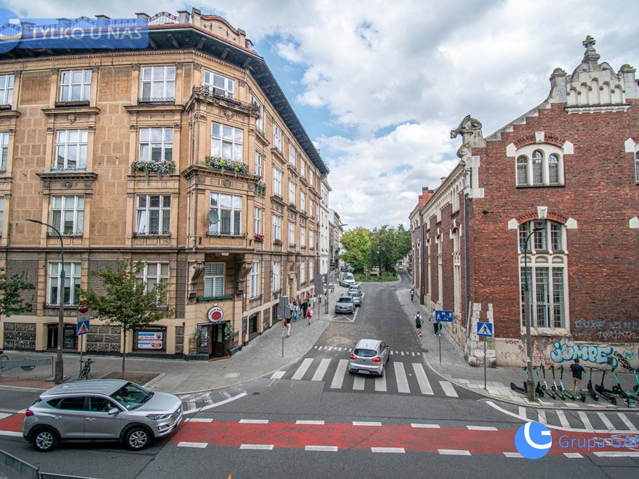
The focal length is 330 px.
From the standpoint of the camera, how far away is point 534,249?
17.1 metres

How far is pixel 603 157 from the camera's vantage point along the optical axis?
1666 cm

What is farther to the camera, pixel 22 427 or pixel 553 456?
pixel 22 427

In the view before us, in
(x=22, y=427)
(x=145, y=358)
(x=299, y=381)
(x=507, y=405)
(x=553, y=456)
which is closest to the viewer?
(x=553, y=456)

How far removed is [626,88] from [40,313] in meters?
33.9

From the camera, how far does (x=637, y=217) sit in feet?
53.6

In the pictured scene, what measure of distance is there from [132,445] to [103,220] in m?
13.8

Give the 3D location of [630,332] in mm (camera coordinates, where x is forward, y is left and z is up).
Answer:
(16020, -15441, -4626)

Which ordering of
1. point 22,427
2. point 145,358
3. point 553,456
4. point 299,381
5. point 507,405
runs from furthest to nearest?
point 145,358 → point 299,381 → point 507,405 → point 22,427 → point 553,456

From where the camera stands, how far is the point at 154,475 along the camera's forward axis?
808cm

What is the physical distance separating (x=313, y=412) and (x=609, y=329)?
50.6ft

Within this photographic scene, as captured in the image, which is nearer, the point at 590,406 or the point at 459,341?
the point at 590,406

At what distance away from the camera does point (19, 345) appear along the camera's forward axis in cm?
1962

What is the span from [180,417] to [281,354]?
9.10 metres

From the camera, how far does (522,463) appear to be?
848 centimetres

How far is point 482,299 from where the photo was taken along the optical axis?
17.0 meters

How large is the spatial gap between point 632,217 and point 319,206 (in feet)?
111

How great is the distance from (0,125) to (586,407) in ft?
108

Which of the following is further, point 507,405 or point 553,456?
point 507,405

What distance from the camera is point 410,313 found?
111ft

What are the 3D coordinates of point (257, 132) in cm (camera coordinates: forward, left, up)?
(2173, 401, 694)

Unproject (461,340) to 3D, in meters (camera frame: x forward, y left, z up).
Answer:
(19.71, -8.55, -6.05)

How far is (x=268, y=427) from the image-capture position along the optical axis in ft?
34.3
